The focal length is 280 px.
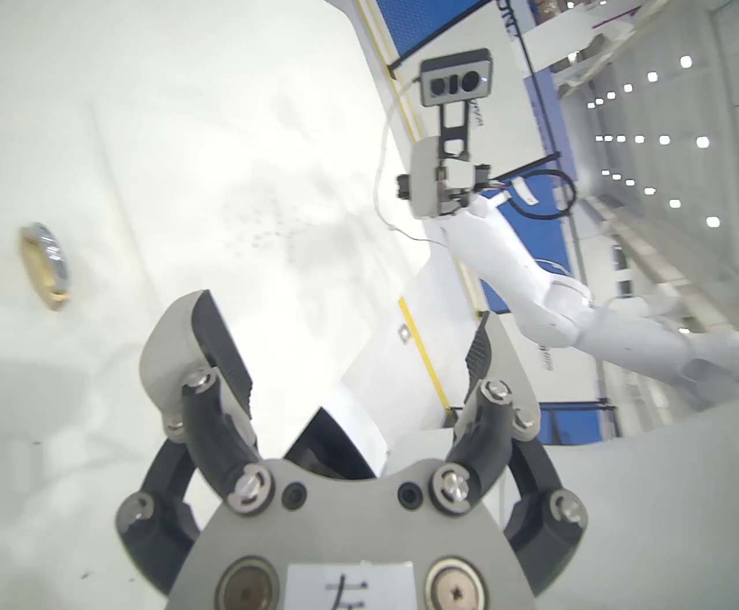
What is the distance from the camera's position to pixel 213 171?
0.876 ft

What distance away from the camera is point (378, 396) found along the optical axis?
1.695m

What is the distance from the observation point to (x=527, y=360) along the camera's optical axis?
3.326 m

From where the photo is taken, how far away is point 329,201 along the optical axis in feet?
1.363

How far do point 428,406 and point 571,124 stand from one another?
5.696 meters

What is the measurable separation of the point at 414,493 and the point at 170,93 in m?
0.352

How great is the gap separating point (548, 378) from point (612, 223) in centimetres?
335.9

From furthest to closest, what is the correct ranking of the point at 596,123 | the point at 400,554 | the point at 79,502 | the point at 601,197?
1. the point at 601,197
2. the point at 596,123
3. the point at 79,502
4. the point at 400,554

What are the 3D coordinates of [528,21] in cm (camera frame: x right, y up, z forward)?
(211.9, 354.9, 312.2)

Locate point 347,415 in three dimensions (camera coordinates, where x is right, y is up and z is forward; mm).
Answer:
(-33, -318, 795)

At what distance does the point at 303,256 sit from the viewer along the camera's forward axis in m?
0.353

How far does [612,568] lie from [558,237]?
123.55 inches

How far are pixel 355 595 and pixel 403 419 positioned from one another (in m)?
1.998

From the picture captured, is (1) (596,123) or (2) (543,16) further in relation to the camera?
(1) (596,123)

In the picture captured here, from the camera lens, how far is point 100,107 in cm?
19.4

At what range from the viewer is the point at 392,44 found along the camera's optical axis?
8.093 ft

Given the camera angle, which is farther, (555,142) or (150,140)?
(555,142)

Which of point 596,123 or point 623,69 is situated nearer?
point 623,69

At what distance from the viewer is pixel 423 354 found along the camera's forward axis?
2280mm

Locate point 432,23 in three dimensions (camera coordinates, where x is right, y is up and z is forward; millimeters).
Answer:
(634, 2458, 2255)

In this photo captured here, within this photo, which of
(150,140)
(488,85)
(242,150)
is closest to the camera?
(150,140)

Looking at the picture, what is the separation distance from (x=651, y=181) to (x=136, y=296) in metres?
6.853

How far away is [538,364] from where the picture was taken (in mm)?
3274
